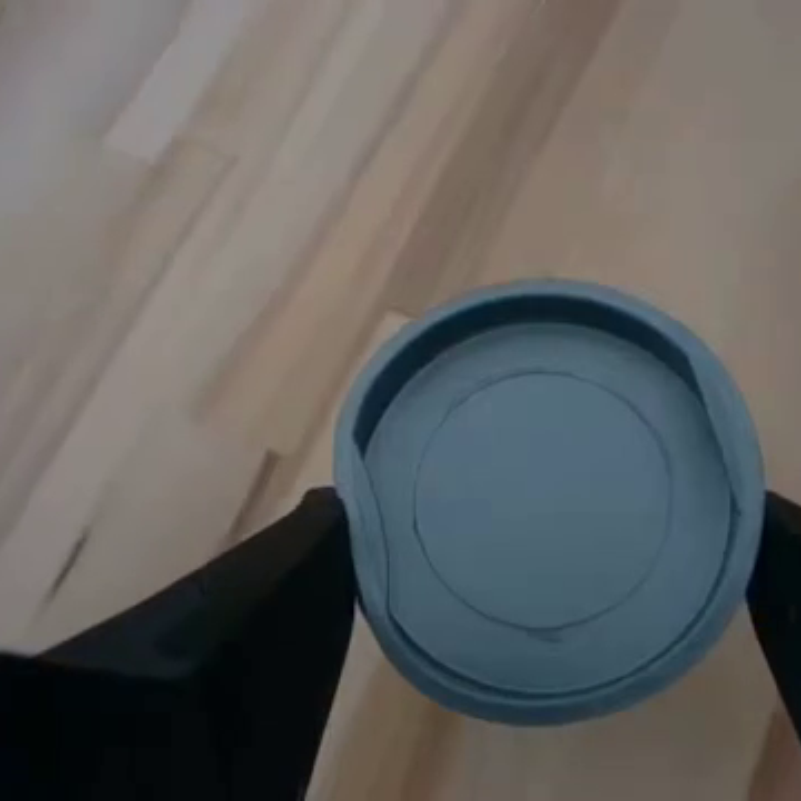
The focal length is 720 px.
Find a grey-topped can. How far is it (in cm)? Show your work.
Location: (548, 466)
Opposite edges: (509, 286), (600, 713)
Size in pixels = sqrt((600 - 509)**2 + (713 - 286)**2) = 437 px
True size ~ 6.4 cm
Depth = focal length * true size / size in pixels = 720 * 6.4 / 437 = 10.5 cm
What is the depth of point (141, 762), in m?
0.050
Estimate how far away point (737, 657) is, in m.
0.181
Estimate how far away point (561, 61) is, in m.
0.239
